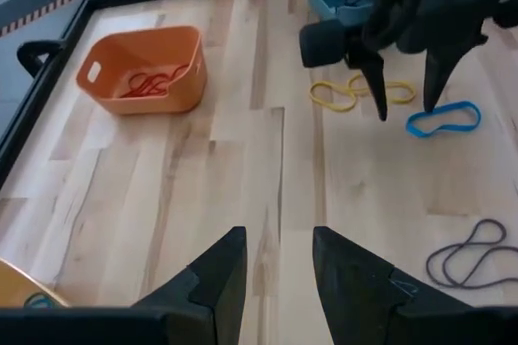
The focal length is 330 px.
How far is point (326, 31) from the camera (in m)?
0.273
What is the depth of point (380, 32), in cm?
26.1
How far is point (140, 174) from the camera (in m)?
0.377
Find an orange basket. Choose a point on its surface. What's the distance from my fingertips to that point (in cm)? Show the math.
Where the fingertips would meet: at (280, 239), depth ~ 11.0 cm
Orange basket: at (142, 75), depth ~ 45.9 cm
Forward = object depth - fingertip depth = 45.9 - 11.0 = 34.9 cm
Right of the fingertips ~ -16.4 cm
Down from the fingertips ~ -17.2 cm
Total distance = sqrt(forward**2 + right**2 + down**2) = sqrt(34.9**2 + (-16.4)**2 + (-17.2)**2) = 42.2 cm
